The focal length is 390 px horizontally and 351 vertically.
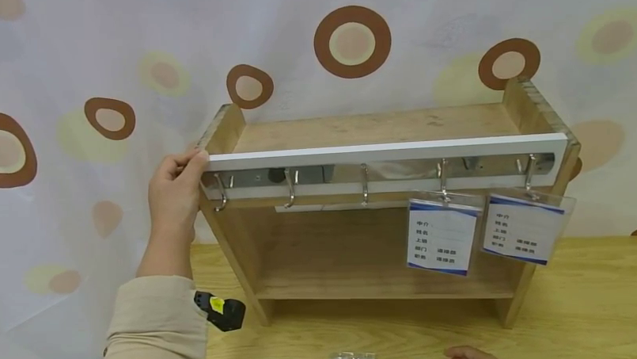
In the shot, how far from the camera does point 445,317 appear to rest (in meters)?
0.62

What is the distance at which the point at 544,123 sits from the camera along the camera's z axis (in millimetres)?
410

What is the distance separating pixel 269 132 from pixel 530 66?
36.1 centimetres

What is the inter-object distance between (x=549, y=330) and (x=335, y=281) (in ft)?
1.08

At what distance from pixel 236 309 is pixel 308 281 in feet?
0.73

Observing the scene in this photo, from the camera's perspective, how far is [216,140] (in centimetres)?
50.1

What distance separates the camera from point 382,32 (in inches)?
20.50

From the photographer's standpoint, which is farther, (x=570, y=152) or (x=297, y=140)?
(x=297, y=140)

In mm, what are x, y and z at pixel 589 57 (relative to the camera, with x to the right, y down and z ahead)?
(341, -169, 506)

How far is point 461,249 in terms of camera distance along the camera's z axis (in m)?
0.42

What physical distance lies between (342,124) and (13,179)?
0.42m

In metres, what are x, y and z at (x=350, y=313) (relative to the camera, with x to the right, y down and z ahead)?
(0.054, 0.249, 0.647)

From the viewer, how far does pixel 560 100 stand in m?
0.55

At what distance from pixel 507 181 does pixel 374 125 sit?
210 mm

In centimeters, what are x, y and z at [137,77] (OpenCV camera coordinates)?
(-25.9, -16.1, 56.7)

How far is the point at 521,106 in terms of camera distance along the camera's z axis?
472mm

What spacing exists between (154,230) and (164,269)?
4.6 centimetres

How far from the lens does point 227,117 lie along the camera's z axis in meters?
0.54

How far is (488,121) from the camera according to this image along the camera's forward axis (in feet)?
1.71
